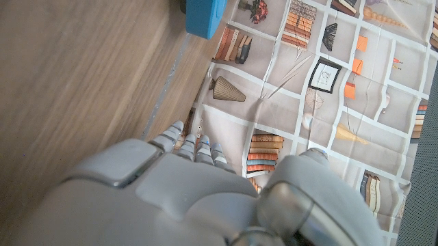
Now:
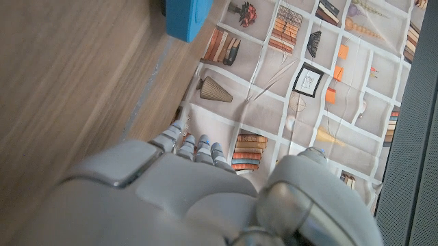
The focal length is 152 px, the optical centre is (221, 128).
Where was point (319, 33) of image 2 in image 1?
[335, 25]
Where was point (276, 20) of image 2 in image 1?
[288, 15]
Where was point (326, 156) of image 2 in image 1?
[347, 155]
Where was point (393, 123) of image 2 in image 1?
[421, 117]
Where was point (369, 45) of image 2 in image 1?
[390, 35]
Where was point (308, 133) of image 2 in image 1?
[327, 131]
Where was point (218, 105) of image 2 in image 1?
[231, 105]
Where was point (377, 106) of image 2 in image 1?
[402, 100]
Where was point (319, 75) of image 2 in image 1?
[337, 69]
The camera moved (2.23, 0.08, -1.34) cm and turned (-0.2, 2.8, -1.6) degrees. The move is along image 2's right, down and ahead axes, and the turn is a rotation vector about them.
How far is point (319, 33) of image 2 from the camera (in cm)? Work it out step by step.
In image 1: (335, 25)
Lens distortion: small, but non-square pixels can throw off triangulation
Depth ≈ 63.7 cm
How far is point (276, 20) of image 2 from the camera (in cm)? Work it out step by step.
In image 1: (288, 15)
Lens distortion: small, but non-square pixels can throw off triangulation
Depth ≈ 61.5 cm
